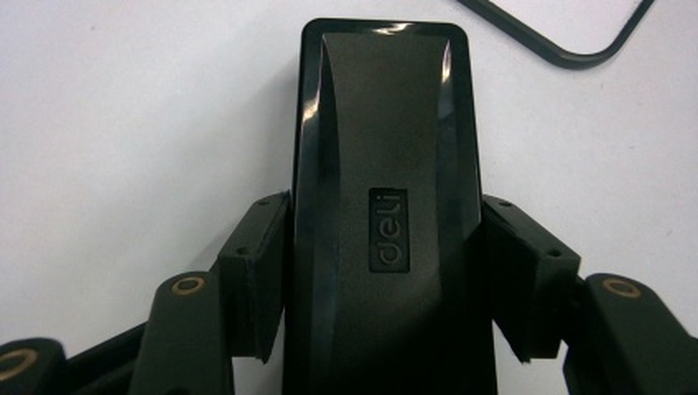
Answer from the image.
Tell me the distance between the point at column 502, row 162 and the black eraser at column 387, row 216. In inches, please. About 2.7 in apart.
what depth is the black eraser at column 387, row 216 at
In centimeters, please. 8.1 cm, roughly.
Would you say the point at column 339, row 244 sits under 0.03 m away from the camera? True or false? False
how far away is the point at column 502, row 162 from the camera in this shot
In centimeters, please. Approximately 12.9 cm.
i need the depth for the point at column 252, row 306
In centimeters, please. 6.6 cm.
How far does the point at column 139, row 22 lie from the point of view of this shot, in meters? Approximately 0.140 m.
